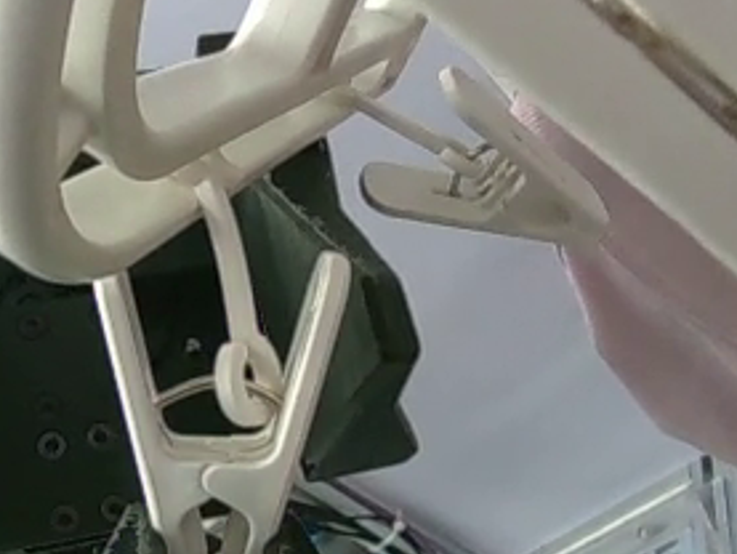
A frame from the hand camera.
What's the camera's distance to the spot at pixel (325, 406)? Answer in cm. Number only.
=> 16.6
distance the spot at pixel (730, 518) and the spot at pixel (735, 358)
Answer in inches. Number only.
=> 14.1
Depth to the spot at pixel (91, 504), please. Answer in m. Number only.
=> 0.201
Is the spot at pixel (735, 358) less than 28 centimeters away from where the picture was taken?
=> No
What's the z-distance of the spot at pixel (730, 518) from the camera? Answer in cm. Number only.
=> 70.6
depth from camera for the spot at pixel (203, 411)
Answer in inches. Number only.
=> 9.0
